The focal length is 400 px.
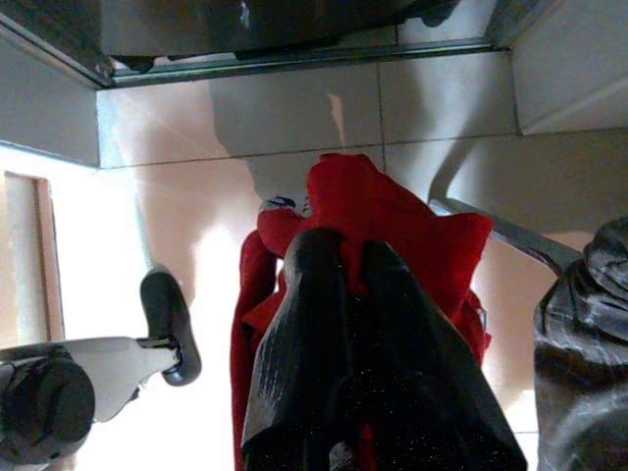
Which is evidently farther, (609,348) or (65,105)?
(65,105)

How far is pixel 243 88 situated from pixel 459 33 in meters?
0.351

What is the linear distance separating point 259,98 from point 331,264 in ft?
2.001

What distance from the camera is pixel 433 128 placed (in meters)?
0.627

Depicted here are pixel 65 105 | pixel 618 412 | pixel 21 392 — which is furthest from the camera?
pixel 65 105

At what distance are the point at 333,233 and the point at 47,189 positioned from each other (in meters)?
0.739

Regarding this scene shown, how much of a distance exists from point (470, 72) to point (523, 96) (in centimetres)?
8.9

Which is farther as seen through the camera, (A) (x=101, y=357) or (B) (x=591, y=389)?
(A) (x=101, y=357)

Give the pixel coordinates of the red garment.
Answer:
(392,222)

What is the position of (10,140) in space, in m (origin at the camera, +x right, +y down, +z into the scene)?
(-0.371, -0.108, 0.481)

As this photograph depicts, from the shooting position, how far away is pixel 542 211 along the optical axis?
2.041 feet

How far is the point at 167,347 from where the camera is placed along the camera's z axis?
60.1 cm

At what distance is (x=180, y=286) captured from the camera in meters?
0.655

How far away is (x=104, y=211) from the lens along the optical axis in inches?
26.01

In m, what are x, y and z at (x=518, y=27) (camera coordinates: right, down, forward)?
(0.286, -0.283, 0.553)

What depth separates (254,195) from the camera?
642mm

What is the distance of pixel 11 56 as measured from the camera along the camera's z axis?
47.7 centimetres

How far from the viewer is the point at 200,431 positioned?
2.176 ft
